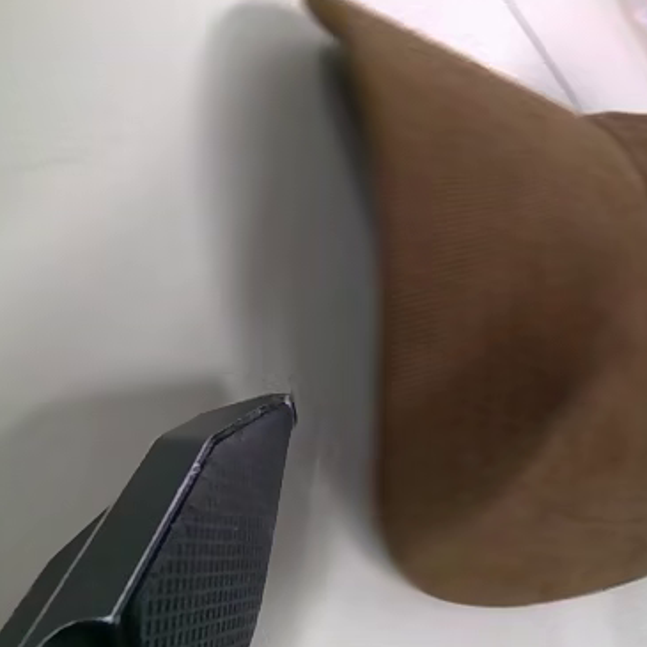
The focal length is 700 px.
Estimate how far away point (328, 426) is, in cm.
12.3
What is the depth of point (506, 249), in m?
0.12
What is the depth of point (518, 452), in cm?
12.2
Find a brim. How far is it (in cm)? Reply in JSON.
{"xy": [529, 302], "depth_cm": 12.4}
